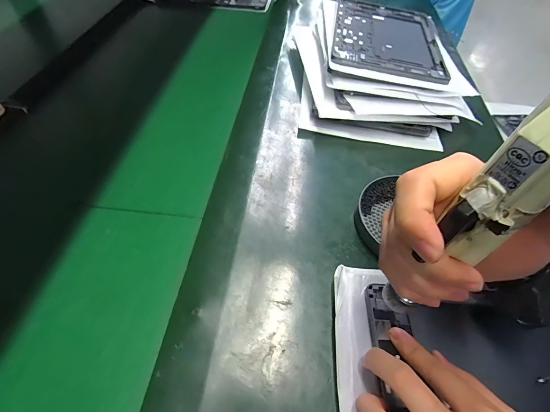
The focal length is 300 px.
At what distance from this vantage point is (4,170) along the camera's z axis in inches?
35.26

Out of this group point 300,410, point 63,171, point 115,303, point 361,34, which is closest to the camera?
point 300,410

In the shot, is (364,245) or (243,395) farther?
(364,245)

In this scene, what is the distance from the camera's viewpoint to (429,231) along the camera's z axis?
5.81 inches

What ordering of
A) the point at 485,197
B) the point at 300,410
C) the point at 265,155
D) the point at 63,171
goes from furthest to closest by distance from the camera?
the point at 63,171 → the point at 265,155 → the point at 300,410 → the point at 485,197

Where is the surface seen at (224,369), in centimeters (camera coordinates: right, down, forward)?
(-3.8, 12.6, 22.9)

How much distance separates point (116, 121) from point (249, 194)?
2.970 feet

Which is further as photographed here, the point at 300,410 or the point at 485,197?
the point at 300,410

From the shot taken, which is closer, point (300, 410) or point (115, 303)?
point (300, 410)

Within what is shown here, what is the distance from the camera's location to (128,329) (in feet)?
0.869

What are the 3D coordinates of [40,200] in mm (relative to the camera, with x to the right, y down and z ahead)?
(-741, -15, 960)

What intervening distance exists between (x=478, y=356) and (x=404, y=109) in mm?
311

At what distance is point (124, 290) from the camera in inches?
11.31

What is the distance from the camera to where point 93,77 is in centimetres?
95.1

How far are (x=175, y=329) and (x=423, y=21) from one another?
628 mm

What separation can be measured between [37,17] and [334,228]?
99.9cm

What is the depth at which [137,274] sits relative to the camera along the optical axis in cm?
29.7

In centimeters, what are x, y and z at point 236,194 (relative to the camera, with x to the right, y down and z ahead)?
(-4.3, -1.2, 33.8)

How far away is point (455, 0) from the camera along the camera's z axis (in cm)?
97.5

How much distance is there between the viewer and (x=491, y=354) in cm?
25.3

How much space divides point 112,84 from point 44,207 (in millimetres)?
448

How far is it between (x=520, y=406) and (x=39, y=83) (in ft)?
4.038

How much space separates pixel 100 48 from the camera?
914 millimetres
